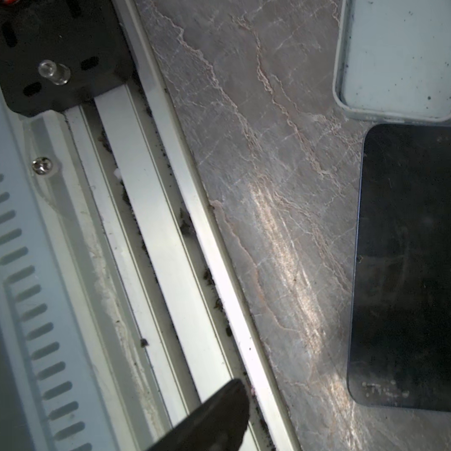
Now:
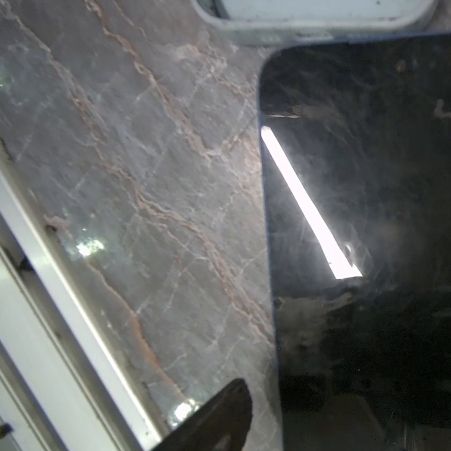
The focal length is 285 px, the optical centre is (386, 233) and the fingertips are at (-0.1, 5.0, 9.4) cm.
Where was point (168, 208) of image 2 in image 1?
[292, 201]
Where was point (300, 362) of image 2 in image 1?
[367, 297]
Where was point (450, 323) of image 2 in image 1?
out of view
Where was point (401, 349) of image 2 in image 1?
[430, 290]
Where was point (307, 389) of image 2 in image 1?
[370, 314]
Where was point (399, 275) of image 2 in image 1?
[432, 245]
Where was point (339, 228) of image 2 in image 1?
[400, 217]
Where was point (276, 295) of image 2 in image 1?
[358, 254]
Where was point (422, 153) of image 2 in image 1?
[448, 183]
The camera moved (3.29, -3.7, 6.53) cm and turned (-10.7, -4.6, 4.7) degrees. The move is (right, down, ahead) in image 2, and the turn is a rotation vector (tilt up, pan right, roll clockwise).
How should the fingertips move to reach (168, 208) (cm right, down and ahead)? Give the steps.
Same point in image 1: (292, 201)
Lens distortion: small
Without the rotation = (292, 201) rotated by (10.7, 4.6, -4.7) degrees = (309, 154)
Disparity in x = 309 - 168 = 141 px
Pixels from centre = 309 - 386 = -77 px
Depth = (focal length * move right - pixels from centre * move ahead) / disparity = (285 * 3.29 - (-77) * 6.53) / 141 = (937.65 - (-502.81)) / 141 = 1440.46 / 141 = 10.2 cm
Right of the camera = (x - centre x) * depth / focal length = (168 - 386) * 10.2 / 285 = -7.8 cm
Down from the camera = (y - centre y) * depth / focal length = (208 - 233) * 10.2 / 285 = -0.9 cm
From the fingertips = (right, down, depth) - fingertips = (-7.8, -0.9, 10.2) - (-0.1, 5.0, 9.4) = (-7.7, -5.9, 0.8) cm
Between the fingers? no
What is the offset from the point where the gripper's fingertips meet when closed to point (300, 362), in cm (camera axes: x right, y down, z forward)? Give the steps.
Same point in image 1: (367, 297)
Lens distortion: small
Without the rotation = (367, 297) rotated by (10.7, 4.6, -4.7) degrees = (393, 243)
Disparity in y = 243 - 362 = -119 px
Pixels from centre = 243 - 233 = 10 px
Depth = (focal length * move down - pixels from centre * move ahead) / disparity = (285 * (-3.7) - 10 * 6.53) / (-119) = (-1054.5 - 65.3) / (-119) = -1119.8 / (-119) = 9.4 cm
Right of the camera: about -2.9 cm
Down from the camera: about 4.0 cm
From the fingertips = (right, down, depth) - fingertips = (-2.9, 4.0, 9.4) - (-0.1, 5.0, 9.4) = (-2.8, -1.0, 0.0) cm
Between the fingers? maybe
